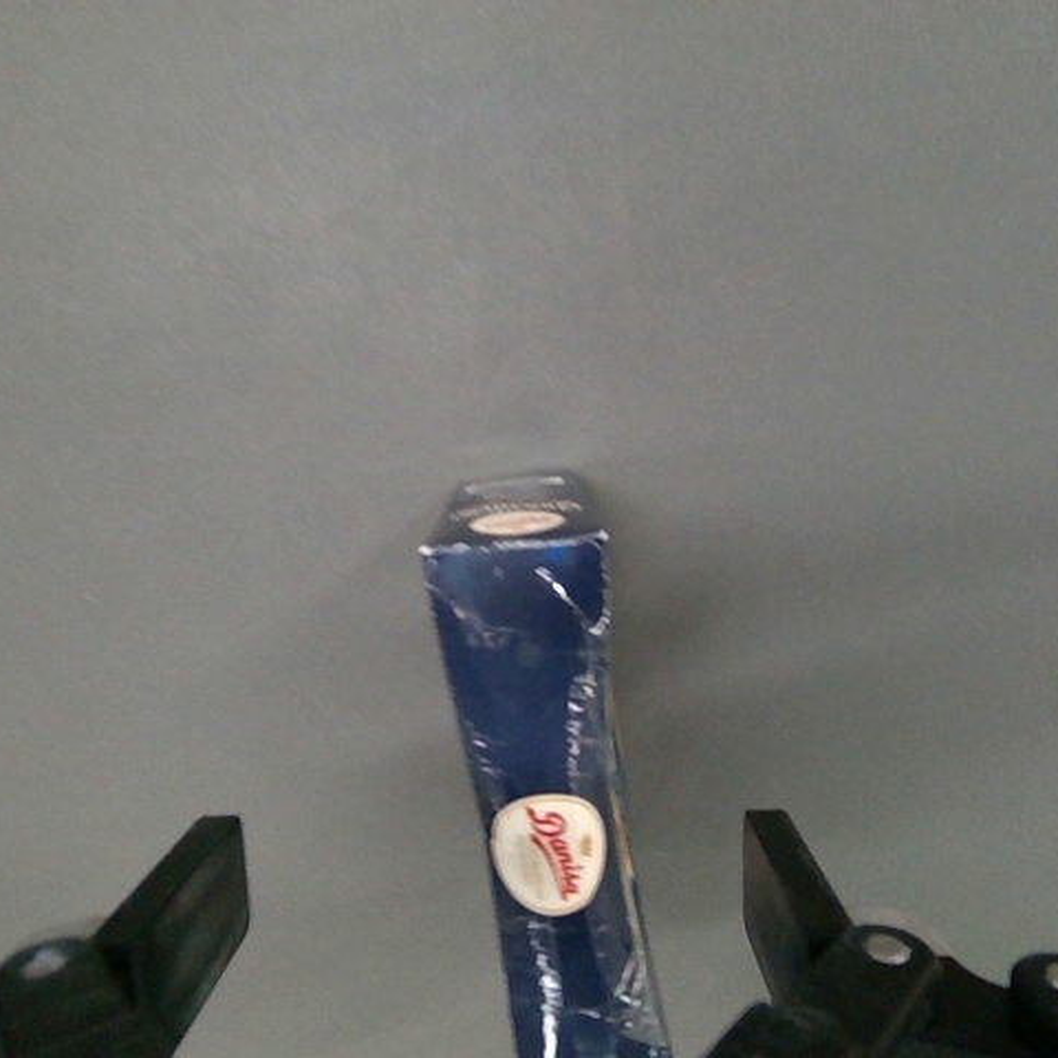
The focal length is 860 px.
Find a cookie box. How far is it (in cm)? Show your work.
Location: (541, 814)
Endpoints: (472, 780), (619, 762)
Apparent size = sqrt((619 - 472)^2 + (780 - 762)^2) = 148 px
Real size: about 3.4 cm
Depth = focal length * real size / apparent size = 860 * 3.4 / 148 = 19.8 cm
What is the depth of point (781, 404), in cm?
29.5
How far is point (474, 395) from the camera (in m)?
0.29
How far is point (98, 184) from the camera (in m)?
0.28
